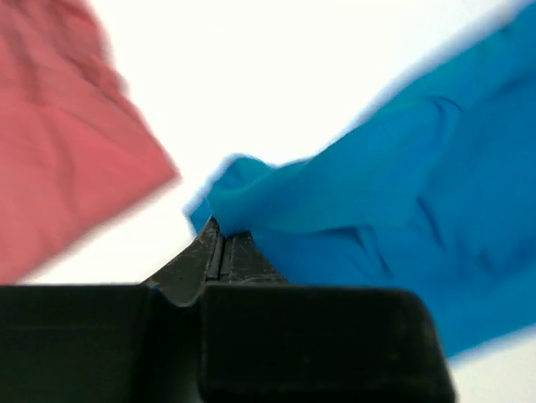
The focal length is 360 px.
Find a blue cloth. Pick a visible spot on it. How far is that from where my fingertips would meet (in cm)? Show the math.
Where the fingertips would meet: at (229, 225), depth ≈ 14.9 cm
Blue cloth: at (424, 203), depth ≈ 30.3 cm
Ahead = object depth − fingertip depth = 30.3 − 14.9 = 15.4 cm
Right of the fingertips ≈ 15.9 cm
Down from the fingertips ≈ -0.1 cm
Distance = √(ahead² + right² + down²) = √(15.4² + 15.9² + (-0.1)²) = 22.1 cm
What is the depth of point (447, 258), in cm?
30.4
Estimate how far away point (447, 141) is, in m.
0.300
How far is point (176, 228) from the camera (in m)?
0.318
